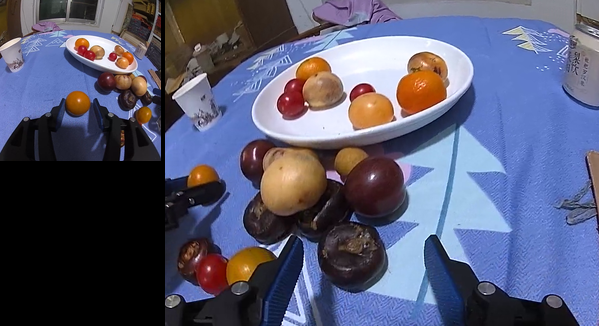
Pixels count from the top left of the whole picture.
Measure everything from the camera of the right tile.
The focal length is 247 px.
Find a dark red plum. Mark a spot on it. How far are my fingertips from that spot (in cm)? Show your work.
Where the fingertips would meet: at (366, 245), depth ≈ 12.9 cm
Dark red plum: at (374, 187), depth ≈ 14.6 cm
Ahead = object depth - fingertip depth = 14.6 - 12.9 = 1.7 cm
Right of the fingertips ≈ 0.5 cm
Down from the fingertips ≈ -3.1 cm
Total distance = √(ahead² + right² + down²) = √(1.7² + 0.5² + (-3.1)²) = 3.6 cm
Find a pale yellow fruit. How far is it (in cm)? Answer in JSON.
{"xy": [293, 187], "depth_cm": 14.0}
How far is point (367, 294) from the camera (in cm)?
13.3
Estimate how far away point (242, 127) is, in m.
0.313
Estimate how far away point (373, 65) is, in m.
0.325
